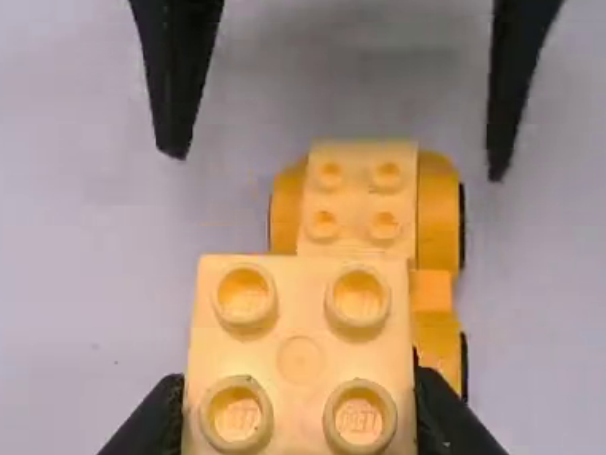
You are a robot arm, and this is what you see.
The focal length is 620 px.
> What's the distance to the yellow block seen at (299,431) from the camera position? Roughly is fine.
Around 8 centimeters
